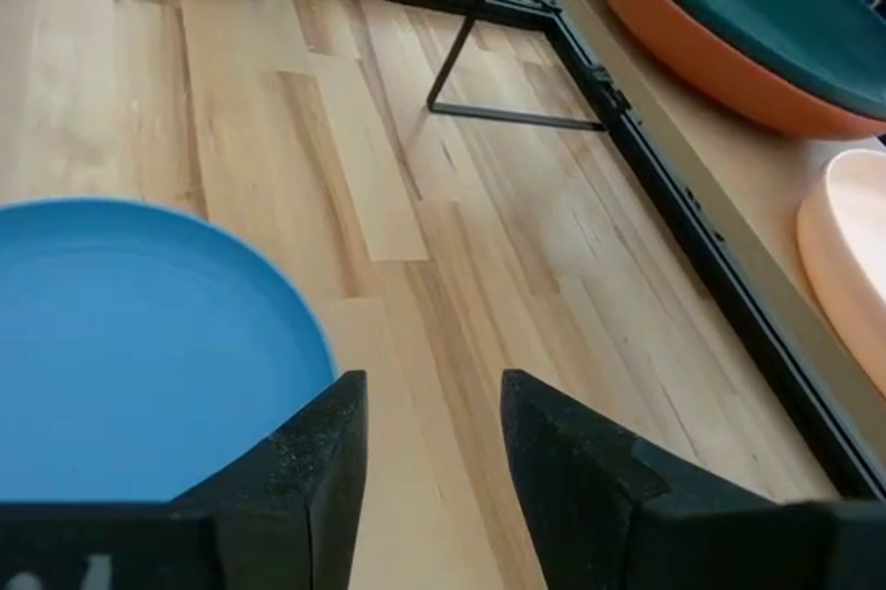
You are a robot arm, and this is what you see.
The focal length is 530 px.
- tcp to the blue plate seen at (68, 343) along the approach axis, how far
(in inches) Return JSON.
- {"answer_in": 4.7}
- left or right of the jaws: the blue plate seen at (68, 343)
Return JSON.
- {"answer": "left"}
